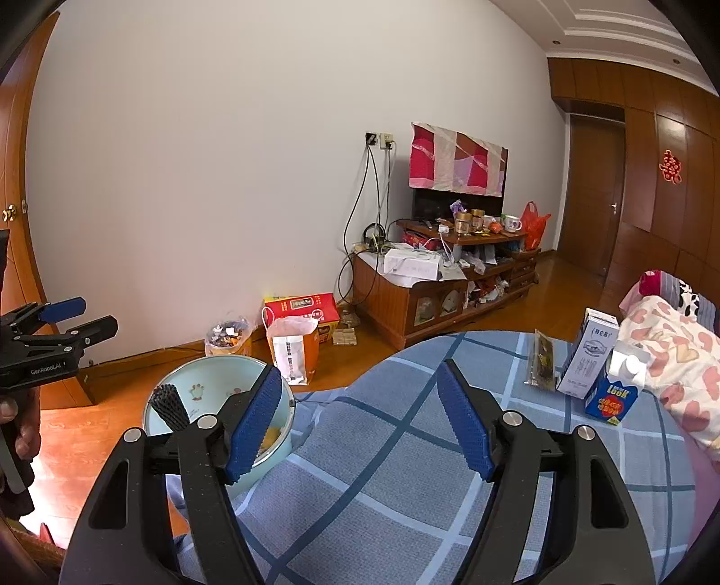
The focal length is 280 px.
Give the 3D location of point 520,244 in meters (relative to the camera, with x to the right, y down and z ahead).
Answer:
(1.163, -0.359, 1.703)

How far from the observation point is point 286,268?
1.406 metres

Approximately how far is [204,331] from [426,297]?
1.141 meters

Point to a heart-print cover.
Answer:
[675,351]

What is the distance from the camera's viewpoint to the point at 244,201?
116.6 centimetres

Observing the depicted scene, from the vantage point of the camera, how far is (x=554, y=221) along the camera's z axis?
9.823ft

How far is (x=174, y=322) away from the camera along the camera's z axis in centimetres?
117.9

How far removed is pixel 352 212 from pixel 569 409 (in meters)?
1.377

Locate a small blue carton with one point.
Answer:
(614, 398)

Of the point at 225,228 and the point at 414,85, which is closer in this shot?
the point at 225,228

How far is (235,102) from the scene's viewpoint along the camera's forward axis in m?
0.942

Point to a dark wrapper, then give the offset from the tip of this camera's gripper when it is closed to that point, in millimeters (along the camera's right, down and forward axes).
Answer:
(542,360), offset (300, 69, 237)

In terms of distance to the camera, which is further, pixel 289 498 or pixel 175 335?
pixel 175 335

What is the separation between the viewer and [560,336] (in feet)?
4.905

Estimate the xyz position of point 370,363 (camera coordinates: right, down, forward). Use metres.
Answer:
(0.066, 0.328, 1.311)

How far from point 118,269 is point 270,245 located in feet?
2.586

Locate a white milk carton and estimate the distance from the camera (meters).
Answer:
(590,356), 0.277 meters

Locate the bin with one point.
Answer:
(212, 383)

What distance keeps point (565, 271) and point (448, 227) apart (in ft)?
7.891

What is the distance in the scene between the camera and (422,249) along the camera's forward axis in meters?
1.410

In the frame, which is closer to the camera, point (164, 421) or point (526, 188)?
point (164, 421)

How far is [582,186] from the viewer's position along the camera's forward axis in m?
2.597
